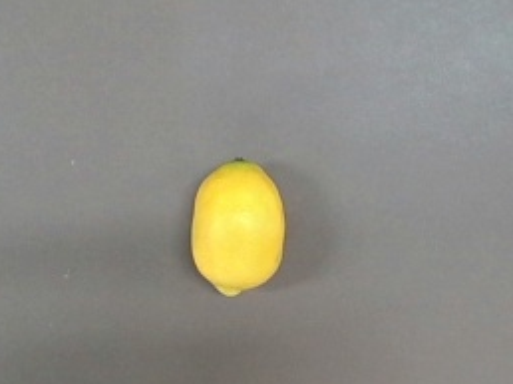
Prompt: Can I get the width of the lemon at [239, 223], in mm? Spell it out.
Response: sixty-one millimetres

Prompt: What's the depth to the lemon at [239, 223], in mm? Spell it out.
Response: four hundred eighty-seven millimetres

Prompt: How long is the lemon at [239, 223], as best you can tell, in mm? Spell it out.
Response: eighty-eight millimetres

